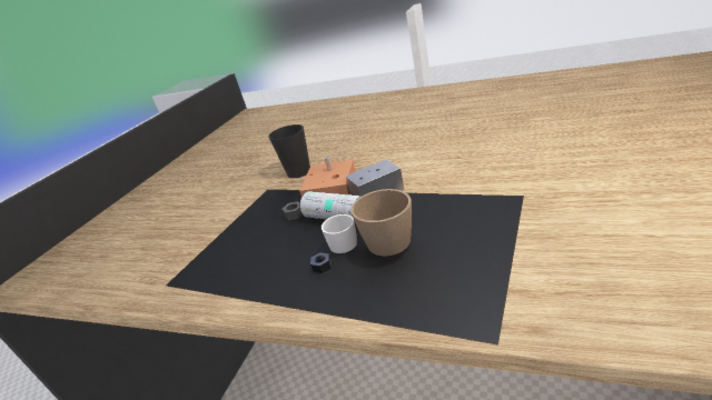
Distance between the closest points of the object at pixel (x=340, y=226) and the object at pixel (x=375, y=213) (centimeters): 0.8 cm
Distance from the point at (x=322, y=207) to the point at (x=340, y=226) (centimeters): 6.7 cm
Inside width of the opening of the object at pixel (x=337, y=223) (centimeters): 5.4 cm
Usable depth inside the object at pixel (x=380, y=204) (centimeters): 7.5 cm
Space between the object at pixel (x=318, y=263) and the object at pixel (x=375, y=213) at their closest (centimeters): 6.5 cm
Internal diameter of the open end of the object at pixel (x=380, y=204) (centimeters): 9.4 cm
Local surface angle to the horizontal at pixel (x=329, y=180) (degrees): 3 degrees
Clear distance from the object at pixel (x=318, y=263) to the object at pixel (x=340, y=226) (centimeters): 2.1 cm
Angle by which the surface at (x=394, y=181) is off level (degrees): 90 degrees
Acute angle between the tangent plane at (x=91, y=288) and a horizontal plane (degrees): 0 degrees
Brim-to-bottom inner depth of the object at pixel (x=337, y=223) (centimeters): 4.2 cm
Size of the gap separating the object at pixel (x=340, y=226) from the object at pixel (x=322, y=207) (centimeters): 2.0 cm
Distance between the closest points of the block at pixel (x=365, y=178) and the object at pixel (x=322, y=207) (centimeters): 1.6 cm
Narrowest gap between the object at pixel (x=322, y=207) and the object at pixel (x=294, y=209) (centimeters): 1.7 cm
